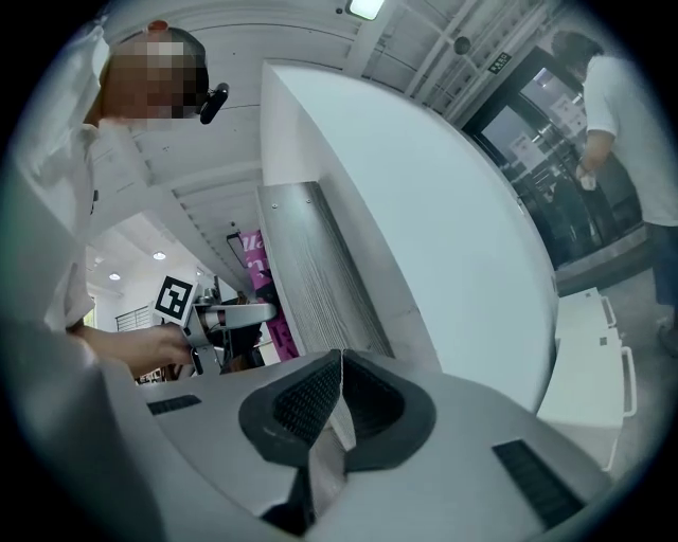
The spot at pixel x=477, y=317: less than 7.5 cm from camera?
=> no
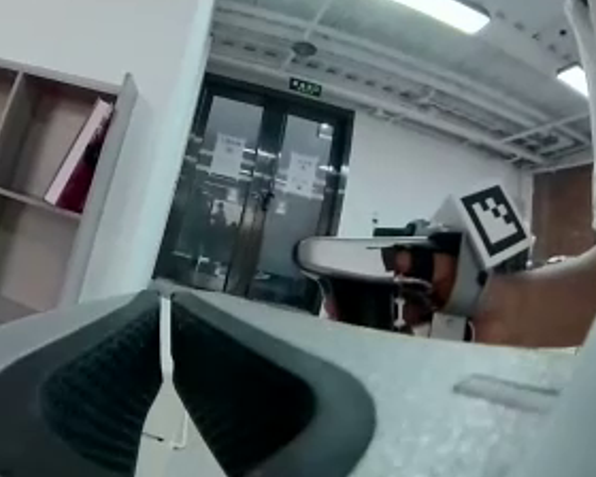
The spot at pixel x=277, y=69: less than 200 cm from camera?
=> no
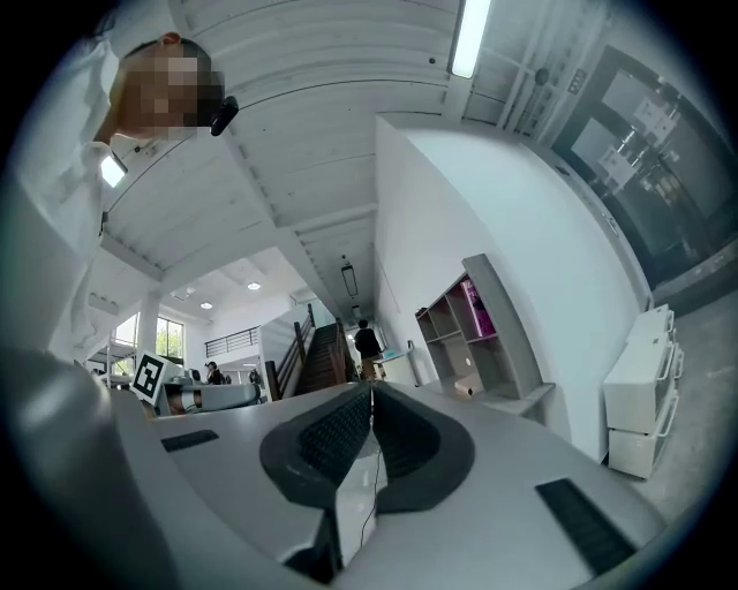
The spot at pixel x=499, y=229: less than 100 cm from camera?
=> yes
